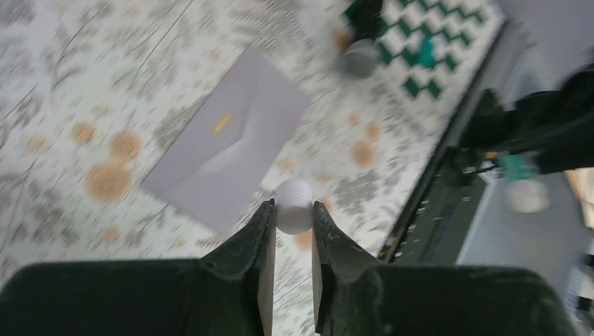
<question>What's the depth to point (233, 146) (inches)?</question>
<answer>approx. 14.3 inches</answer>
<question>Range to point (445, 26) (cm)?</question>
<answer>approx. 55.8 centimetres</answer>
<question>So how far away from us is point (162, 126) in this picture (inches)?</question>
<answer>approx. 13.1 inches</answer>
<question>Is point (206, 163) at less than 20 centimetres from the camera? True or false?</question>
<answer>false</answer>
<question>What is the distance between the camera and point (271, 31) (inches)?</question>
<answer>approx. 15.8 inches</answer>
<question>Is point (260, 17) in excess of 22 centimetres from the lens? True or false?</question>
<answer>true</answer>
